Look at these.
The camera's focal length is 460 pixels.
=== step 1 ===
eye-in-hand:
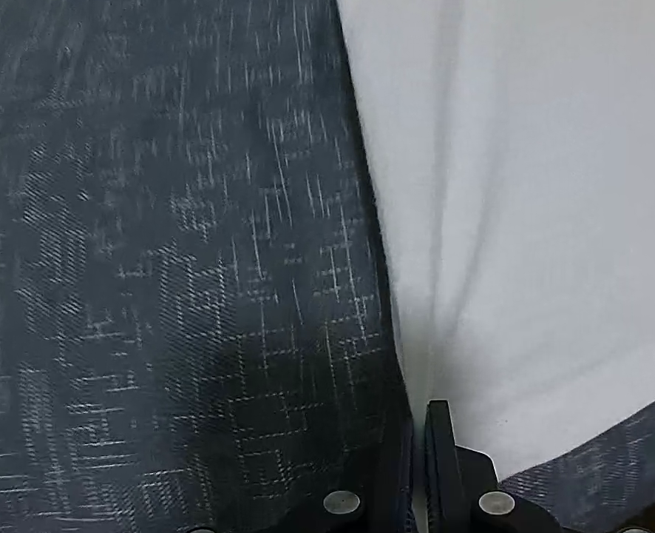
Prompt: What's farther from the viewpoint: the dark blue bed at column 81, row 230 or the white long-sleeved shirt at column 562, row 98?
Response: The white long-sleeved shirt

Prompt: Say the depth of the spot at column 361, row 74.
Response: About 18.5 centimetres

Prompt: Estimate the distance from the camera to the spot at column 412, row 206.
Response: About 17.0 centimetres

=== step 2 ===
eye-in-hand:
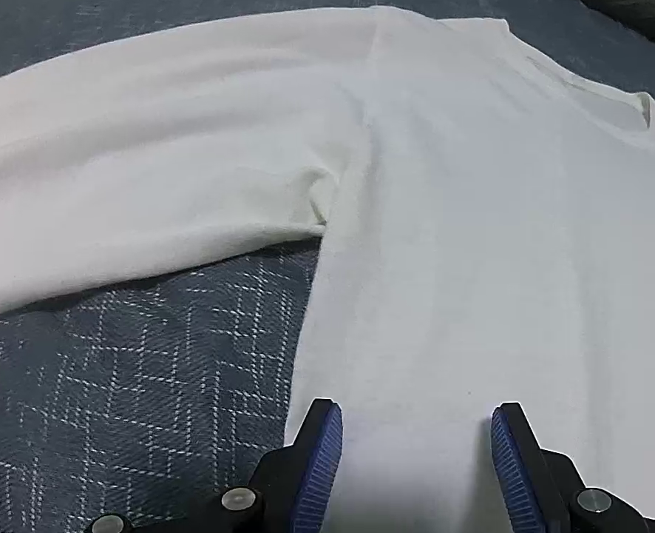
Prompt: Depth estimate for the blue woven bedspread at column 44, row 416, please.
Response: About 10.1 centimetres

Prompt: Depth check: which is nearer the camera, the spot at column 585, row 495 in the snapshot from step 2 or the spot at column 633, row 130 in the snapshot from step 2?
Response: The spot at column 585, row 495 in the snapshot from step 2

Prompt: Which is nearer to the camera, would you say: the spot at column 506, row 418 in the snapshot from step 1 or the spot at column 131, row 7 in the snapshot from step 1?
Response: The spot at column 506, row 418 in the snapshot from step 1

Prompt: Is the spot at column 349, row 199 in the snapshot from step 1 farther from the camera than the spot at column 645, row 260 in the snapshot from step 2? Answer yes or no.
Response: No

